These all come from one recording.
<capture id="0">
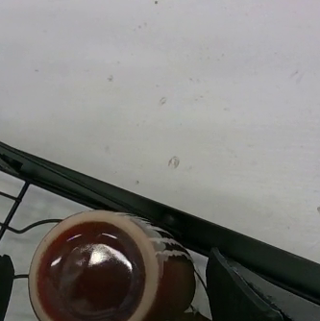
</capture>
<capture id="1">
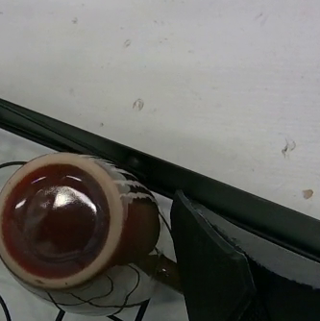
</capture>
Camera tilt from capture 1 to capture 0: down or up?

up

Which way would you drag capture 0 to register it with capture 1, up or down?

up

